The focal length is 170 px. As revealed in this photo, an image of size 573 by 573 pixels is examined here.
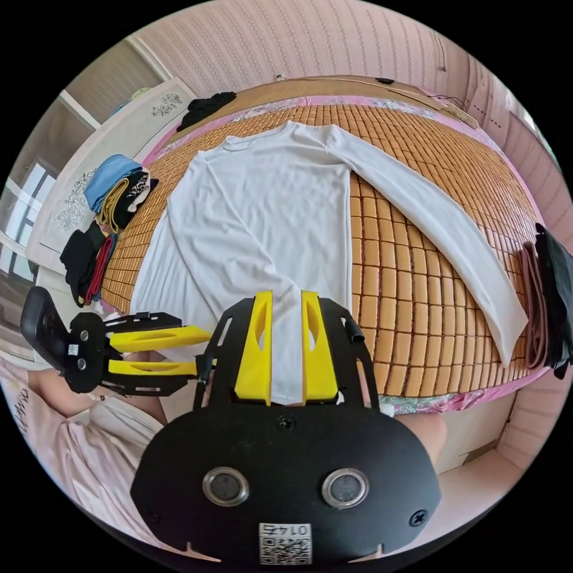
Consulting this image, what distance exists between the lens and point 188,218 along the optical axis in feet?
0.902

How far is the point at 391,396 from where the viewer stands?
14.8 cm

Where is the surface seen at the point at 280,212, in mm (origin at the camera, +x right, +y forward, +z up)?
(-11, 228, 116)

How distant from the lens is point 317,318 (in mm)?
91

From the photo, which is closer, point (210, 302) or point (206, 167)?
point (210, 302)

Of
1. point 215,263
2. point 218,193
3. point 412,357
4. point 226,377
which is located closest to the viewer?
point 226,377

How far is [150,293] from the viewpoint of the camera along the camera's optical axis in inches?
10.04

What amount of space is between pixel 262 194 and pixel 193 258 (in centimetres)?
15.4

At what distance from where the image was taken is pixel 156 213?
33.6 cm

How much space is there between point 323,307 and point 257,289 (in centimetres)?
12.0

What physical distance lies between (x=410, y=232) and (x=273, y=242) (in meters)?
0.185

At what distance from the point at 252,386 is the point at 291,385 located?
0.130 m

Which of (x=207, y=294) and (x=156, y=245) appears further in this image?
(x=156, y=245)

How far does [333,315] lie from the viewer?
93mm

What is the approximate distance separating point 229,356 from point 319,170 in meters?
0.303

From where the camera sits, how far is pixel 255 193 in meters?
0.255

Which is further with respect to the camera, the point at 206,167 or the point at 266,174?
the point at 206,167

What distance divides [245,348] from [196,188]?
400mm

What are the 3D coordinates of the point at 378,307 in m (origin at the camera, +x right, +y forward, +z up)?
(0.101, 0.171, -0.016)

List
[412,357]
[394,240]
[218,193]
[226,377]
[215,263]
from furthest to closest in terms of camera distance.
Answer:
[218,193] → [215,263] → [394,240] → [412,357] → [226,377]

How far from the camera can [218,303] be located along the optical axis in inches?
8.20

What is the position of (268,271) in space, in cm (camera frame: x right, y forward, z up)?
(-2.3, 20.1, 2.6)

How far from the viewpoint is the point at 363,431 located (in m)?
0.039
